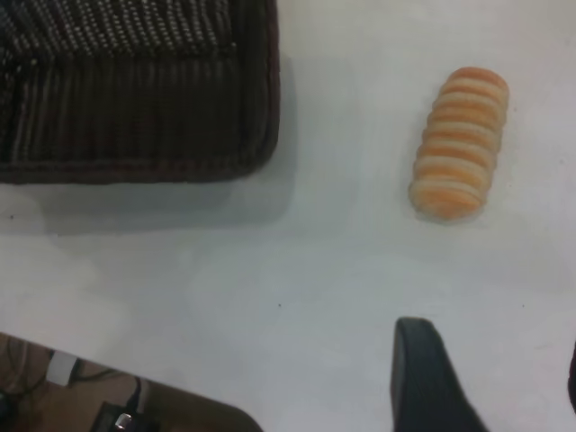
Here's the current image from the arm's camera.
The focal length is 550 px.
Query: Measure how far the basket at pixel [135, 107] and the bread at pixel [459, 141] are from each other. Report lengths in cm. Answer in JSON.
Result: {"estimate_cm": 30.5}
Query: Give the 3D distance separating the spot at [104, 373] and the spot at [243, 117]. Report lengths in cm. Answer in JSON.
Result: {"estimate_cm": 93.1}
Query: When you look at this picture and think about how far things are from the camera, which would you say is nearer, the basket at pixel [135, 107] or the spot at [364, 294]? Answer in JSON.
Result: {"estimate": "spot at [364, 294]"}
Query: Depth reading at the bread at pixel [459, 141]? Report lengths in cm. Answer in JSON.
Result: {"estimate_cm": 45.5}
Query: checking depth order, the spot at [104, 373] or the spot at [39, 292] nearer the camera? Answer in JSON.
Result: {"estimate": "spot at [39, 292]"}
